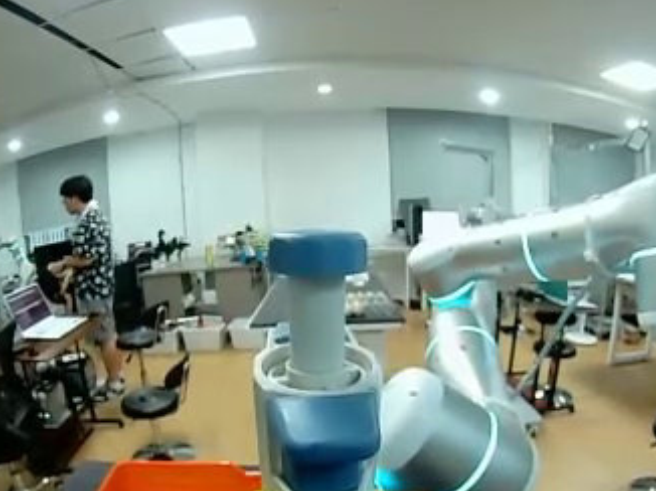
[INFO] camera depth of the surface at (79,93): 3.47 metres
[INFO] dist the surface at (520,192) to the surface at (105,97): 5.14 metres
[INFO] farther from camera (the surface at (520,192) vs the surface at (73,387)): the surface at (520,192)
